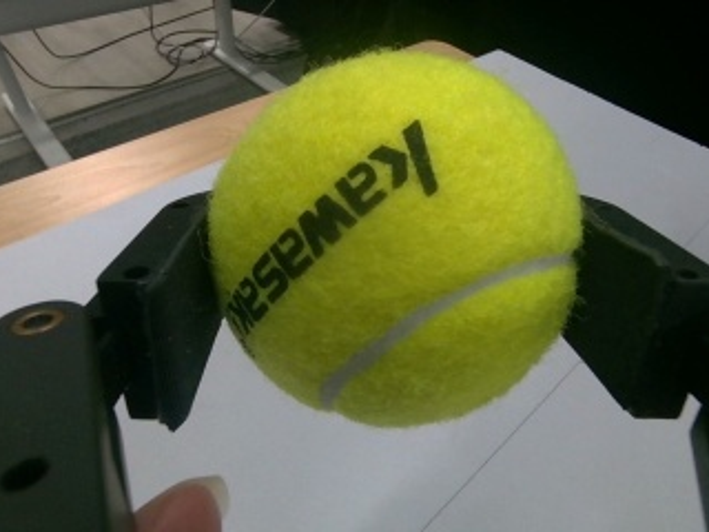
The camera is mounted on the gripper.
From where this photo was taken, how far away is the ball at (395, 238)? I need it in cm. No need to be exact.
Approximately 7 centimeters
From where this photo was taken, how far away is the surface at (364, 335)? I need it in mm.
Approximately 78 millimeters
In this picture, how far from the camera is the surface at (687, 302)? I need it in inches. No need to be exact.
Approximately 3 inches
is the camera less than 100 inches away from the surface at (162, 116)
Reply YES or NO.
YES
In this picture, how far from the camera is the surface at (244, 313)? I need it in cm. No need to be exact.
Approximately 9 centimeters
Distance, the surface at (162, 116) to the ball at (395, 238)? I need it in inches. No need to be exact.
Approximately 74 inches
